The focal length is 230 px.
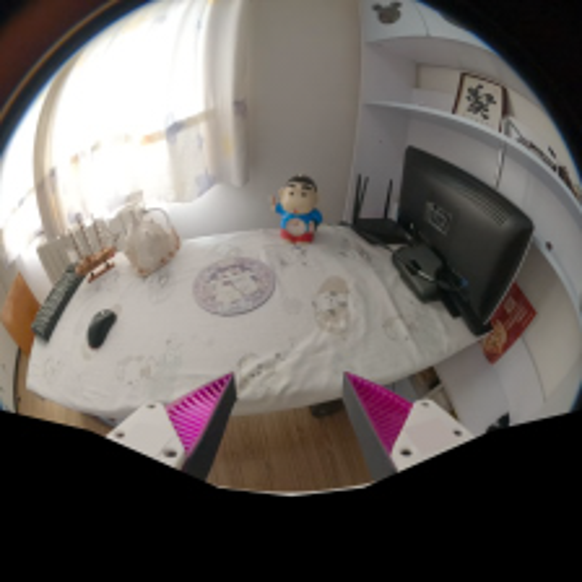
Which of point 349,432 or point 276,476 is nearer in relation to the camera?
point 276,476

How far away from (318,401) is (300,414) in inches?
31.11

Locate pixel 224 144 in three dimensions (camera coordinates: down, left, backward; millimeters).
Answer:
(-556, 253, -708)

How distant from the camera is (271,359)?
1.480 ft

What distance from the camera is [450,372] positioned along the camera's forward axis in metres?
0.583

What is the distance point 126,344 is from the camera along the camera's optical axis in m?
0.428

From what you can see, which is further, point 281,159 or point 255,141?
point 281,159

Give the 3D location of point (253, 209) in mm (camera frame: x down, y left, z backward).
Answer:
(-363, 170, -968)

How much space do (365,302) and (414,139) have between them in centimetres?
83.7

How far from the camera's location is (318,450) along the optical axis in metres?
0.939

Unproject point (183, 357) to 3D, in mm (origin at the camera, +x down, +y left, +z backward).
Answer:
(144, 231, -433)

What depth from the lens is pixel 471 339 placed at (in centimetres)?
50.0

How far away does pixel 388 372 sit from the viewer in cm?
43.8

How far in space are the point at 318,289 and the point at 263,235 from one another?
1.031 feet

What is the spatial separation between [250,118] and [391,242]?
736 mm

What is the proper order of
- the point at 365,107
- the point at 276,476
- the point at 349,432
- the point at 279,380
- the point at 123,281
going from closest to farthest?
the point at 279,380 < the point at 123,281 < the point at 365,107 < the point at 276,476 < the point at 349,432

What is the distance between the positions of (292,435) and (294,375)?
81.3cm

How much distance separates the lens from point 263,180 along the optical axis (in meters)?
0.885

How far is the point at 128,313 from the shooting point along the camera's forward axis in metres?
0.494

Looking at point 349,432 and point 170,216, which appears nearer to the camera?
point 170,216

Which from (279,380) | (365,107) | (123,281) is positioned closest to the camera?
(279,380)

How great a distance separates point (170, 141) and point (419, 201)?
85.8cm

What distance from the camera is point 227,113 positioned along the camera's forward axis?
604 mm
